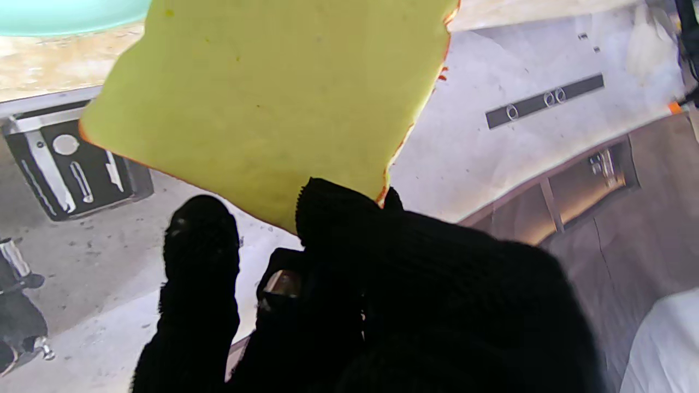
Question: How far does the spot at (57, 356) lie from the point of view of this shot?
Answer: Roughly 267 mm from the viewpoint.

Question: I want to know how far the spot at (298, 79) is from the spot at (18, 269).
Answer: Estimated: 337 mm.

Question: Along the viewing direction, how far away is the spot at (41, 103)?
Answer: 285 mm from the camera.

